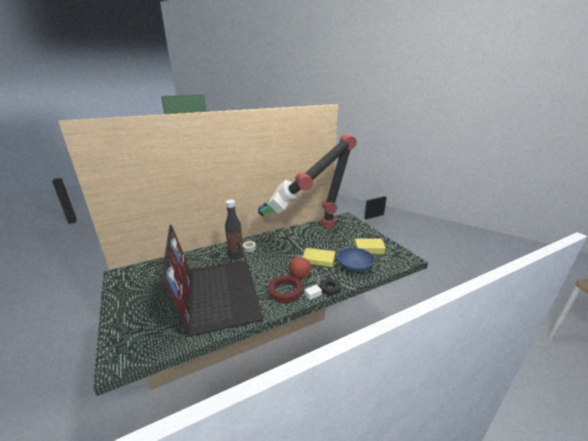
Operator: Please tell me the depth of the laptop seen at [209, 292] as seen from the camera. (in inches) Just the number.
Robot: 37.6
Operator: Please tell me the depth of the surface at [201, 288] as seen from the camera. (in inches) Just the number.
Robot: 38.2
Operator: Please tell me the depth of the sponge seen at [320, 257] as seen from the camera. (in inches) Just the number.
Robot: 43.5
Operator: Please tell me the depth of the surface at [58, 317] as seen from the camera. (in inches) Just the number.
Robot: 81.9
